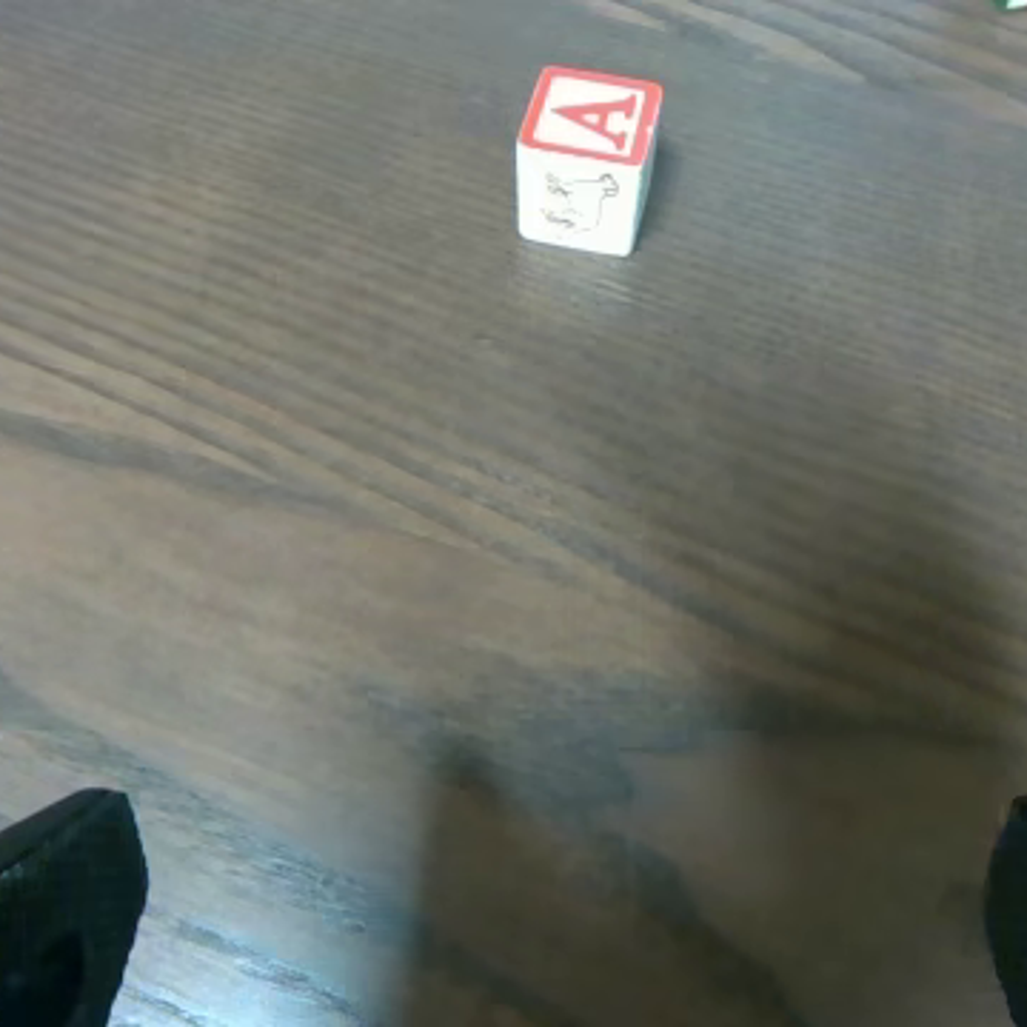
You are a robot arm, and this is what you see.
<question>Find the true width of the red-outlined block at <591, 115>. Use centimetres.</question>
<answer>3.0 centimetres.</answer>
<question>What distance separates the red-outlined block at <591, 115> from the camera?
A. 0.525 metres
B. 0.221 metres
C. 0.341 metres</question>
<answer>B</answer>
